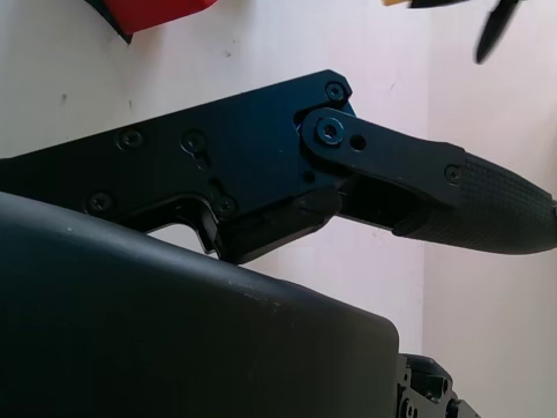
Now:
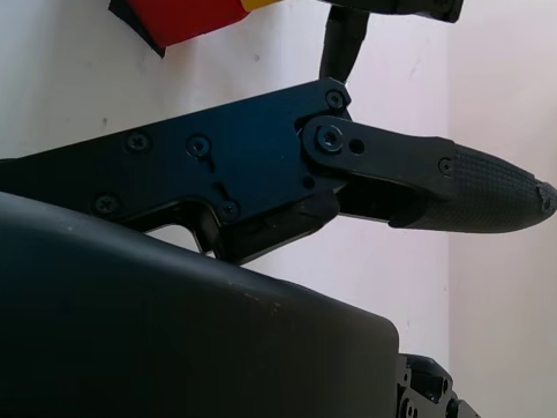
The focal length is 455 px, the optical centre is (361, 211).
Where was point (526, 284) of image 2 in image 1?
[501, 300]
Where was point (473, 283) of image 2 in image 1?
[449, 298]
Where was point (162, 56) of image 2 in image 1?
[128, 42]
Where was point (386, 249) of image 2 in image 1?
[357, 256]
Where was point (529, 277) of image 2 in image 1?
[504, 293]
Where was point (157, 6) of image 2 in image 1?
out of view
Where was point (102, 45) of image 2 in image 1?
[65, 26]
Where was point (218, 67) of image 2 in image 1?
[187, 60]
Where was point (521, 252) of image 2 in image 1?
[497, 268]
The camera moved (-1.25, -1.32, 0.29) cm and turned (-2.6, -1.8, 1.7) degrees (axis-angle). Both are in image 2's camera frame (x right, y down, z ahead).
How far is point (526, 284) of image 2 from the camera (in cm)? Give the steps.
In image 1: (501, 300)
Lens distortion: small
Corrected for the turn = (501, 300) rotated by (2.6, 1.8, -1.7) degrees = (518, 275)
Disparity in y = 275 - 284 = -9 px, too small to triangulate
Depth ≈ 69.5 cm
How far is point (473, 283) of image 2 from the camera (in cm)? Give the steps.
In image 1: (449, 298)
Lens distortion: small
Corrected for the turn = (449, 298) rotated by (2.6, 1.8, -1.7) degrees = (465, 274)
Disparity in y = 274 - 283 = -9 px, too small to triangulate
Depth ≈ 72.5 cm
